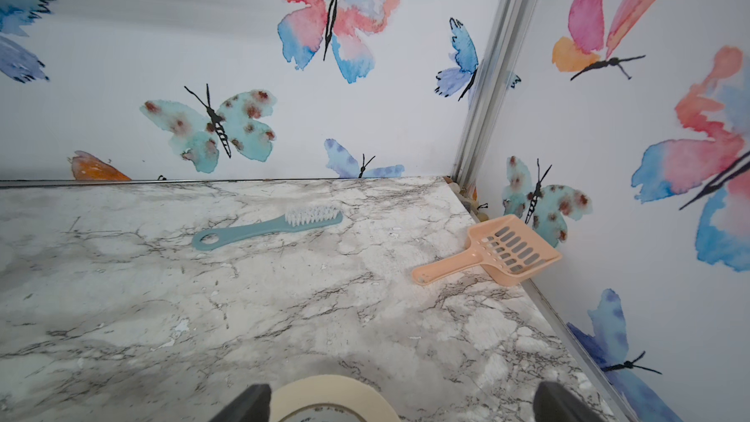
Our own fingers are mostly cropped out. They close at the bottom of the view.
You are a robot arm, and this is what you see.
State the distance between the gripper fingertips and the art tape roll at (x=325, y=399). Report lengths in centimeters. A rough figure will do. Tell me briefly.
The gap is 10cm.

